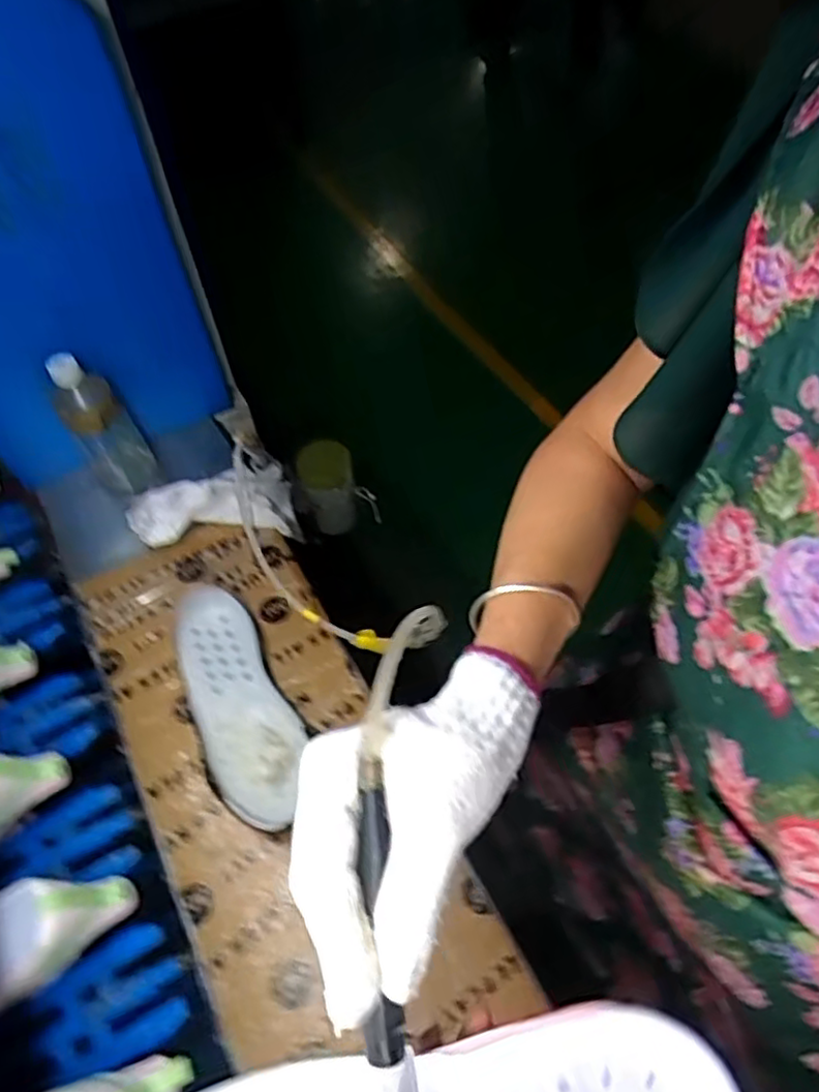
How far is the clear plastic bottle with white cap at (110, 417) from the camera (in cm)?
79.4
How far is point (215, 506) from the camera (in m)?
0.765
